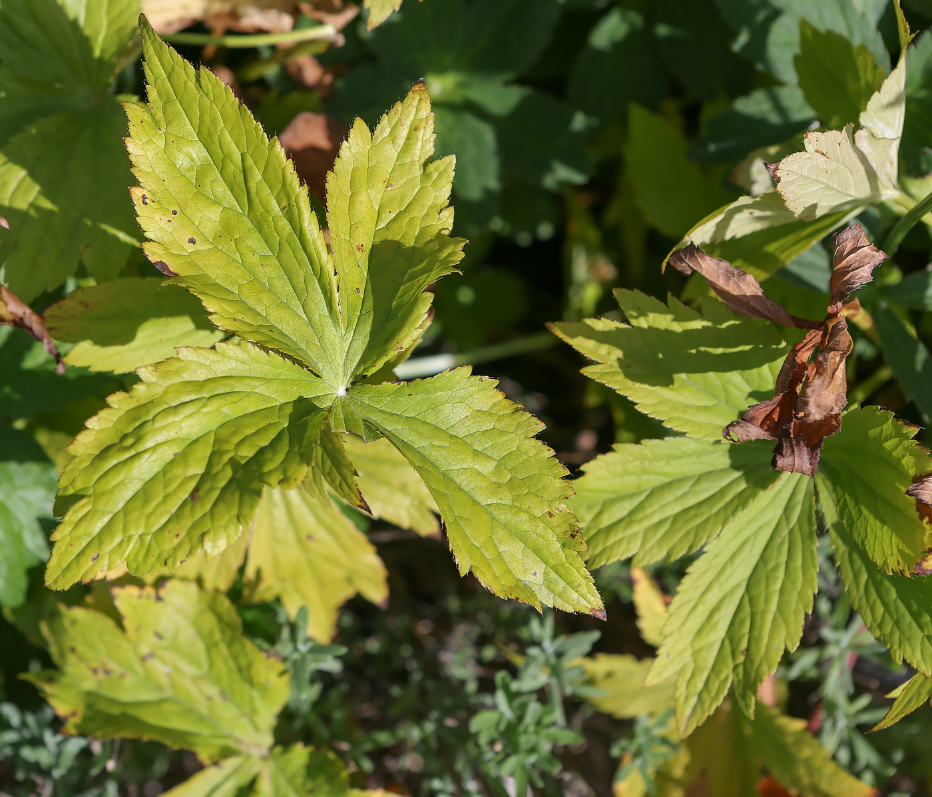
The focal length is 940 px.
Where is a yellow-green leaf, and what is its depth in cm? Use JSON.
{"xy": [165, 672], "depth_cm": 29.1}
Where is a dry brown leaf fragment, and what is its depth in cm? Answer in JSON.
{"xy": [819, 375], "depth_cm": 20.9}
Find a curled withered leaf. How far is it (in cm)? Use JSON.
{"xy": [734, 286], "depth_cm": 21.8}
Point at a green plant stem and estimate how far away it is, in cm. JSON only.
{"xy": [255, 38], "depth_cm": 30.4}
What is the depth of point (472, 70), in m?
0.333
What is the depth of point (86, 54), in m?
0.259
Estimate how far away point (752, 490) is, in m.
0.231
